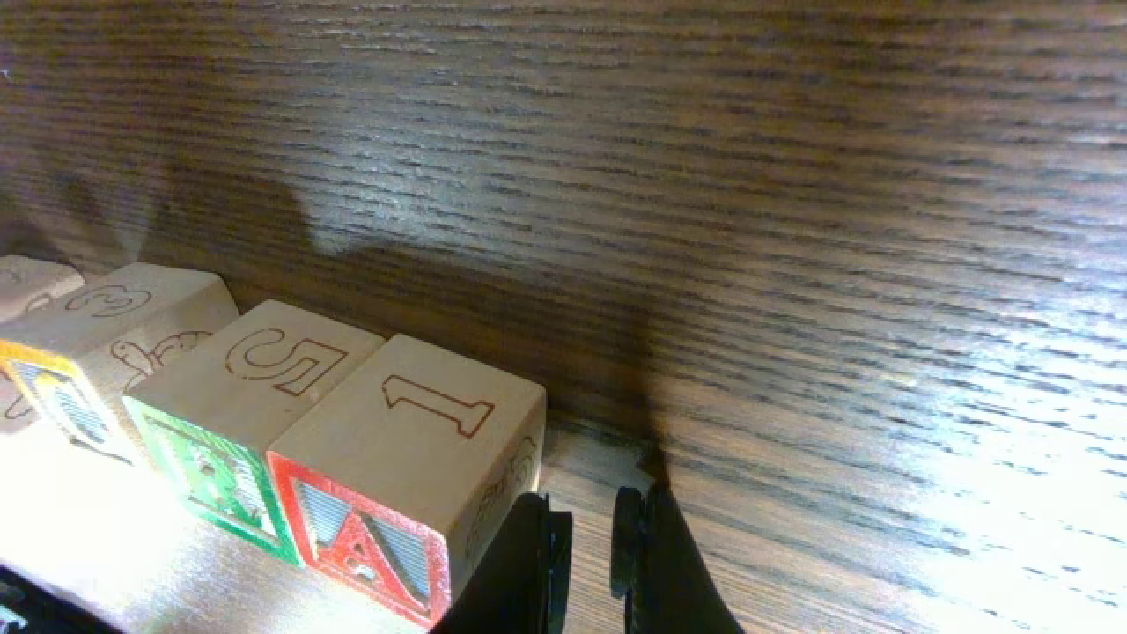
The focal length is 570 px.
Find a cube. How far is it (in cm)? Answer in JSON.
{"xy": [405, 464], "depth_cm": 7.8}
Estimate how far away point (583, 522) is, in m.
0.108
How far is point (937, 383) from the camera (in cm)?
6.6
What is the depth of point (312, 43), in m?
0.077
